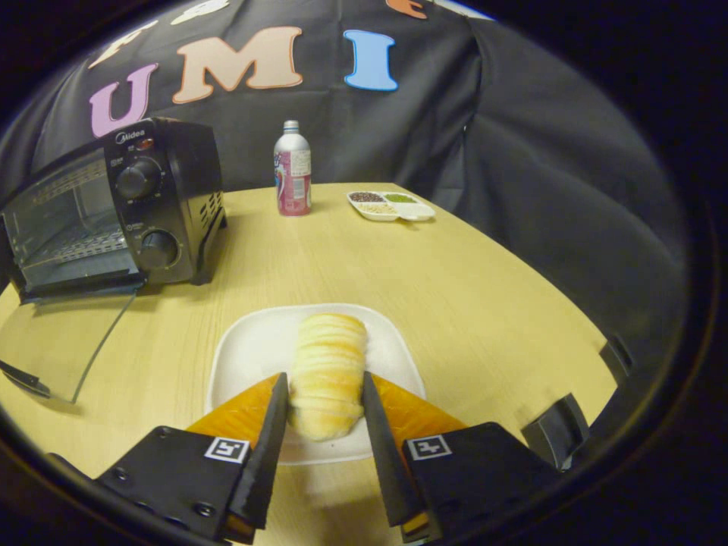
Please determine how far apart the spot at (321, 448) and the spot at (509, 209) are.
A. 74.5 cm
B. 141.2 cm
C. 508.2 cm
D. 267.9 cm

A.

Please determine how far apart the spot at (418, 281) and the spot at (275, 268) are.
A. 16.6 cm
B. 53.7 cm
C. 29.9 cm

A.

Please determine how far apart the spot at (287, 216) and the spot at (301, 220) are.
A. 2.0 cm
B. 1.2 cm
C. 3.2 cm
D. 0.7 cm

C.

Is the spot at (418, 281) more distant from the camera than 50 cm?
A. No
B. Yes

A.

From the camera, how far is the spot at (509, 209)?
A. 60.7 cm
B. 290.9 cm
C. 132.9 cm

A.

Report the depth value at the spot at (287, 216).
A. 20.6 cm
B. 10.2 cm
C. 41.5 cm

C.

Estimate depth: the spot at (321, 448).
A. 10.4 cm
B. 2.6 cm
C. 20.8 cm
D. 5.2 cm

A.

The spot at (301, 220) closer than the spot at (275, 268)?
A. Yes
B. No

B.

